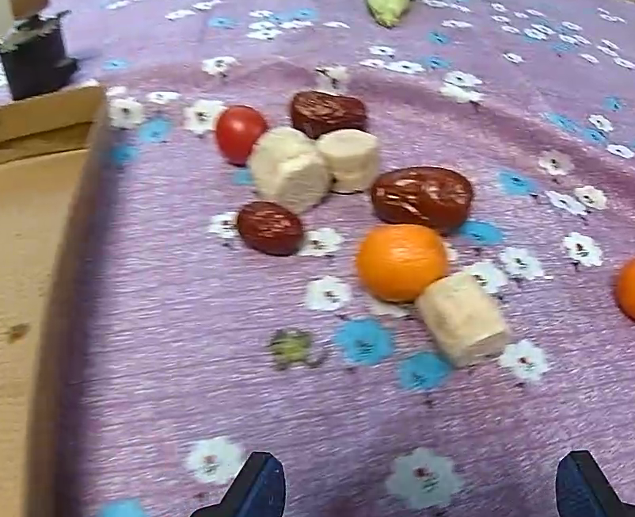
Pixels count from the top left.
Q1. The tomato at (239, 132) closer than 50 centimetres to the lens? Reply YES or NO.
A1. YES

Q2. What's the distance from my viewpoint to the table at (602, 74)? I need it in cm. Just the number.
A2. 38.2

Q3. what is distance of pixel (20, 205) to the camera
I need it in cm. Just the number.
A3. 24.4

Q4. How much farther than pixel (209, 459) is pixel (433, 271) from the camera? I need it in cm. Just the number.
A4. 2.5

Q5. Please report the distance between the lens and pixel (185, 157). I need it in cm. Just the number.
A5. 27.0

